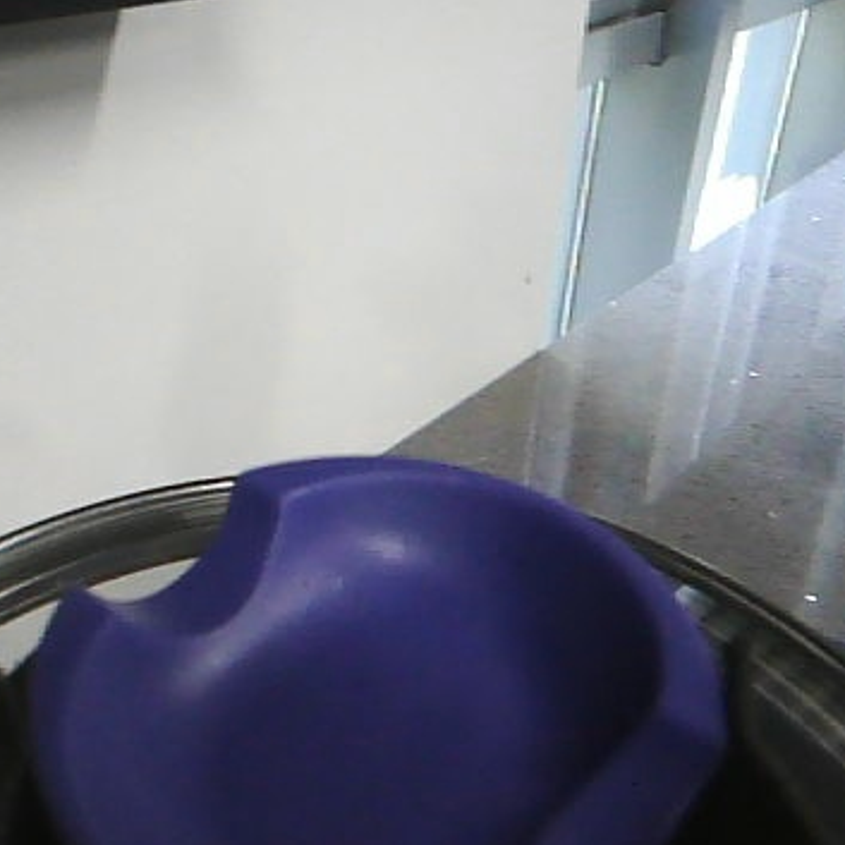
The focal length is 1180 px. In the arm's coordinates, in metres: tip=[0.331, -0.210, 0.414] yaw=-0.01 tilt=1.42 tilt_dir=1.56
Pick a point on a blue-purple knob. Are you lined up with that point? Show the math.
Blue-purple knob: pixel (357, 726)
Spot straight below the gripper: (380, 726)
Offset right in the image: about -0.002 m
Offset up in the image: about -0.007 m
Image right, in the arm's axes = (cos(yaw), sin(yaw)) = (cos(-0.01), sin(-0.01)) = (1.000, -0.010)
Image up, in the arm's axes = (-sin(yaw), cos(yaw)) = (0.010, 1.000)
Move = offset right * image right + offset up * image up = -0.002 * (1.000, -0.010) + (-0.007) * (0.010, 1.000) = (-0.002, -0.007) m
New position = tip + move = (0.331, -0.210) + (-0.002, -0.007) = (0.329, -0.217) m
Distance to move = sqrt((-0.002)^2 + (-0.007)^2) = 0.007 m
Lined up (within 0.02 m)? 0.007 < 0.02, so yes
